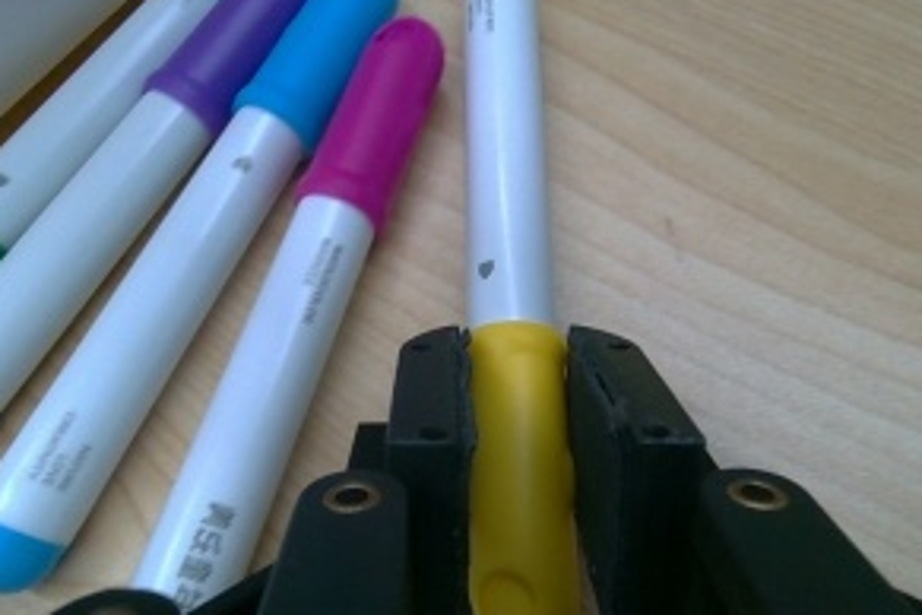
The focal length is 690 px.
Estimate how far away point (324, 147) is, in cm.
12.5
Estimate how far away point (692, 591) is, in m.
0.07
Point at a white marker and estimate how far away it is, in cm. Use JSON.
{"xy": [204, 537], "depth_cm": 10.1}
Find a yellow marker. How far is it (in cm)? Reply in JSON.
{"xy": [521, 530], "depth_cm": 8.4}
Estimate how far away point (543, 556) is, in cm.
8.3
